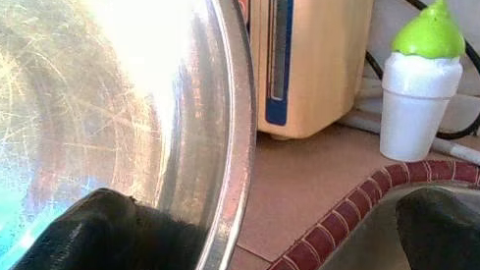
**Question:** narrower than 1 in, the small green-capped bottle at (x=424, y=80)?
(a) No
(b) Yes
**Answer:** a

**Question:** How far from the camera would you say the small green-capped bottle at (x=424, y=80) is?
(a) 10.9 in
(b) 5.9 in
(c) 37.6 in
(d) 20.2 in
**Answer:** a

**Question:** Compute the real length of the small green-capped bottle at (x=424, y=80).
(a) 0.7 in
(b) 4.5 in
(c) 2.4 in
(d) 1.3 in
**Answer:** b

